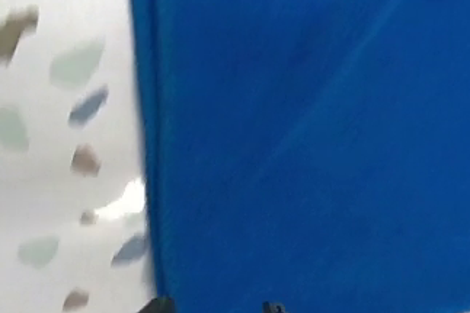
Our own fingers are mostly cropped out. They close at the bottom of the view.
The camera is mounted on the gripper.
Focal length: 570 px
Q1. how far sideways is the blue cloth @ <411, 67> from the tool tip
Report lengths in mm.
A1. 79 mm right.

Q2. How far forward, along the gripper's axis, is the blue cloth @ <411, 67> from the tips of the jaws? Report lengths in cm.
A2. Approx. 12.7 cm.

